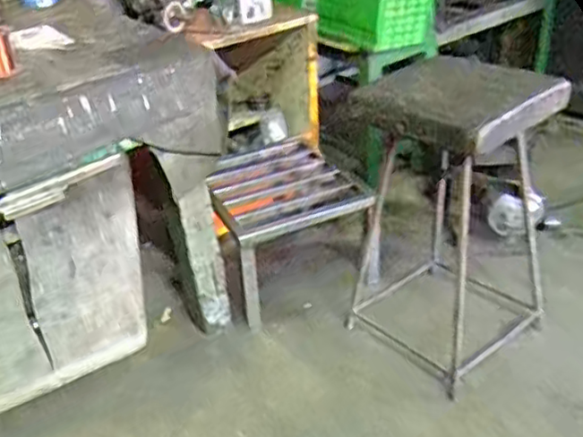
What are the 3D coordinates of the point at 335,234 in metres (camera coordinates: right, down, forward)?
(0.107, 0.038, 1.583)

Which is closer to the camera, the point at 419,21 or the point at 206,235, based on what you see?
the point at 206,235

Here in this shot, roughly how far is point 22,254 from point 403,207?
965mm

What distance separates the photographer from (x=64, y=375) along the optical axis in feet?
3.692

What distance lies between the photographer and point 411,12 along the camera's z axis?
1479mm

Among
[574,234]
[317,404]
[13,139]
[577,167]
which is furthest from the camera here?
[577,167]

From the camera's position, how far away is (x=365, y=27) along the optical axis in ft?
4.783

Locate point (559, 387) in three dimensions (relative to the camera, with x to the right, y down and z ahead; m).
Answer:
(0.449, 0.284, 1.108)

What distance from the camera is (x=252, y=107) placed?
5.717 feet

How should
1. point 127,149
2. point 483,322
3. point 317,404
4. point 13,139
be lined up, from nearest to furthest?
point 13,139, point 127,149, point 317,404, point 483,322

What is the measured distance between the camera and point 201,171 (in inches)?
42.85

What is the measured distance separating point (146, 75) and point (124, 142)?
0.354 feet

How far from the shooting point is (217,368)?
119.5cm

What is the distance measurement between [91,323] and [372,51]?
86.2 cm

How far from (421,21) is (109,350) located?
3.286 ft

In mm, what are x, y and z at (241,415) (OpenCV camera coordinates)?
(-85, 334, 1087)

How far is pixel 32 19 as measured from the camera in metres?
1.366

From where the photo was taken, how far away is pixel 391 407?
1095 mm

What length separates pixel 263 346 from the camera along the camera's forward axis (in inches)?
49.05

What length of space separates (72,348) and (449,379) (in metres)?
0.652

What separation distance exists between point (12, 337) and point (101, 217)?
0.246m

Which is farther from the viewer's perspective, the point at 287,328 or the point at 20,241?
the point at 287,328

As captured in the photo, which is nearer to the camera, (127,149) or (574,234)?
(127,149)
